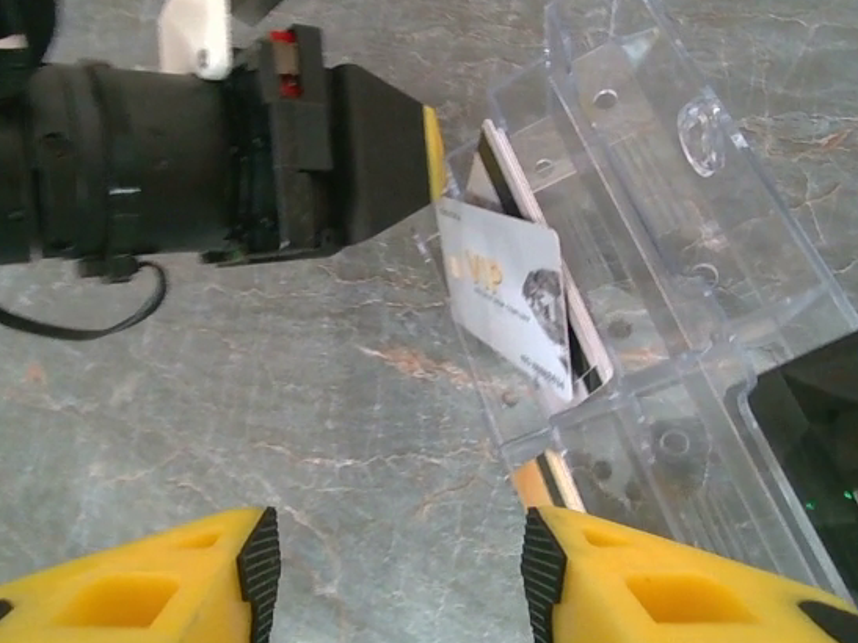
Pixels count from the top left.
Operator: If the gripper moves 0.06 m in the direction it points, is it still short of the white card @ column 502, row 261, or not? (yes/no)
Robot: Yes.
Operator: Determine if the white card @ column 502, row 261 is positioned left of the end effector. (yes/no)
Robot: No.
